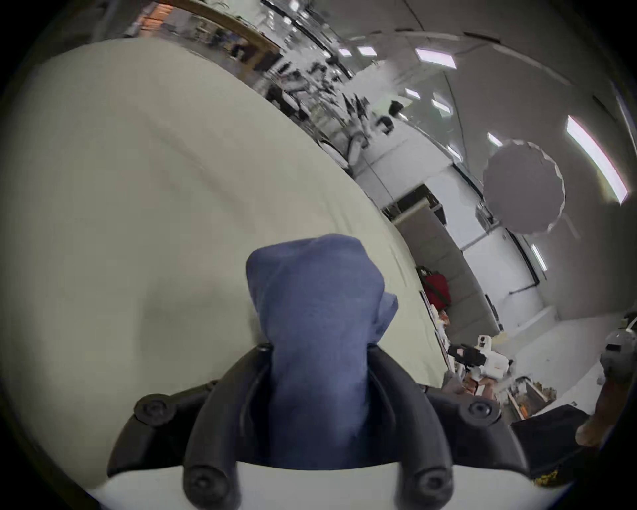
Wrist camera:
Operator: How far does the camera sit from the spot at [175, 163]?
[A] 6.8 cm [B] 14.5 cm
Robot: B
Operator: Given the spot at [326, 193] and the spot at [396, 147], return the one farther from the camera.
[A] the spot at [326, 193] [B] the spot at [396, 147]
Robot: B
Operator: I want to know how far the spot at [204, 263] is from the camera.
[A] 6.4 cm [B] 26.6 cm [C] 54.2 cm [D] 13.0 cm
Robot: D
